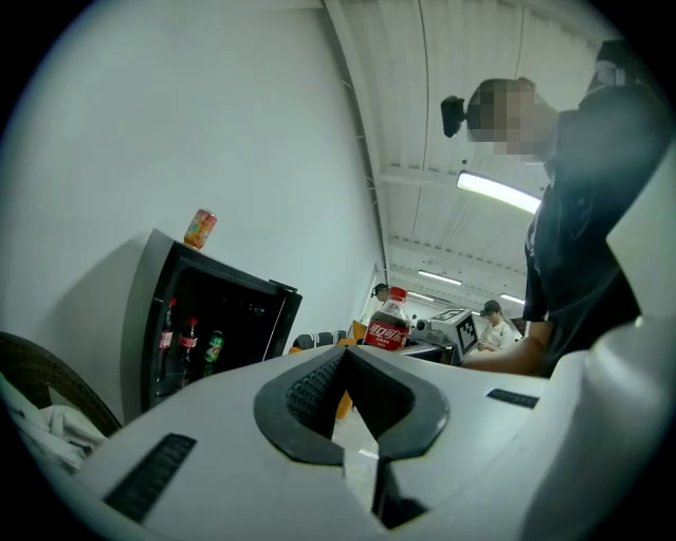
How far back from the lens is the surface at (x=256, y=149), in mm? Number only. 656
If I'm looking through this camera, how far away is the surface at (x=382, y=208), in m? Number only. 2.323
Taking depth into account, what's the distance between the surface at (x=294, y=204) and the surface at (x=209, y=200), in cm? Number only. 54.7
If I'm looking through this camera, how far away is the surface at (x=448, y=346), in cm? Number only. 18.0
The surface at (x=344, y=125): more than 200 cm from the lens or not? No
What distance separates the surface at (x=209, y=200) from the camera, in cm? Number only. 55.9
